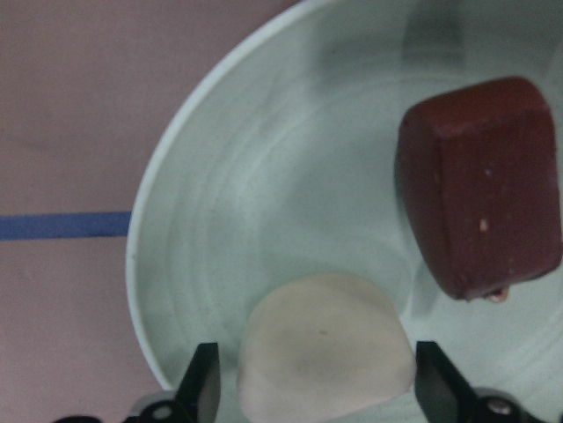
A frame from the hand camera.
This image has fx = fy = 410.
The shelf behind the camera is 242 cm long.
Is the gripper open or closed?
The gripper's fingers are open, one on each side of an object.
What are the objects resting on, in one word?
Plate
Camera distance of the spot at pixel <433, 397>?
about 133mm
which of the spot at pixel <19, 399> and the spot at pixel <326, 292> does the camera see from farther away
the spot at pixel <19, 399>
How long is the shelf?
The shelf is 242 cm long.
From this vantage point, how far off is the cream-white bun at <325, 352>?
about 127mm
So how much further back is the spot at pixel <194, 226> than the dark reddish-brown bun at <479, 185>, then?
about 39mm
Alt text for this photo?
A robot gripper reaches over a pale round dish holding a cream rounded object and a dark reddish-brown block.
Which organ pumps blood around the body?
The heart
